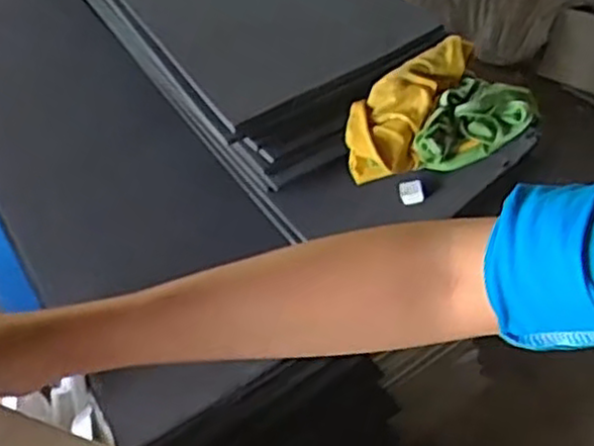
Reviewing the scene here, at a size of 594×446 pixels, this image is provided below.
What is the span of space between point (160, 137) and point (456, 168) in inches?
19.93

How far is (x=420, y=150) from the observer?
0.83 m

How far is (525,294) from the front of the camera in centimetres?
31.9

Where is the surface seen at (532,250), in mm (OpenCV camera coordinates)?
(103, 12, 312)

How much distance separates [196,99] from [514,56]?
1.77 meters

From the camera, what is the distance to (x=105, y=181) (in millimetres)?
1157

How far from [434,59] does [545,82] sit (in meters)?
1.37

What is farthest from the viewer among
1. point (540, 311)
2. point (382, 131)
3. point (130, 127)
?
point (130, 127)

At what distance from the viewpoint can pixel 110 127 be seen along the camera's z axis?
1.14m

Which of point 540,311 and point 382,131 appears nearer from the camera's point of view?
point 540,311

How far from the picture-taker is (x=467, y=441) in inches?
50.83

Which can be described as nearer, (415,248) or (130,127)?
(415,248)

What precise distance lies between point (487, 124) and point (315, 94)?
20.8 cm

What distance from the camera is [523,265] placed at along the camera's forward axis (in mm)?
315

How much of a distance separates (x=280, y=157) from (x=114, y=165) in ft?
1.27

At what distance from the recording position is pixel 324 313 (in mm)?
370

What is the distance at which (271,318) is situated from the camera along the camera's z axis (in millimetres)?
374

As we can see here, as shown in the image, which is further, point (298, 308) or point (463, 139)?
point (463, 139)

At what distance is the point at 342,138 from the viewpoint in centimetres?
88.1

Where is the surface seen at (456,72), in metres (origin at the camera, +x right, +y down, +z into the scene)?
(0.196, -0.186, 0.883)

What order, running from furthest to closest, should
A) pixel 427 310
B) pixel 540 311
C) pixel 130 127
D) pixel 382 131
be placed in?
pixel 130 127 > pixel 382 131 > pixel 427 310 > pixel 540 311

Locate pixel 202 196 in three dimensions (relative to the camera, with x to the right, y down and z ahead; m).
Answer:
(-0.153, -0.044, 1.213)

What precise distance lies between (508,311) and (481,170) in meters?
0.54
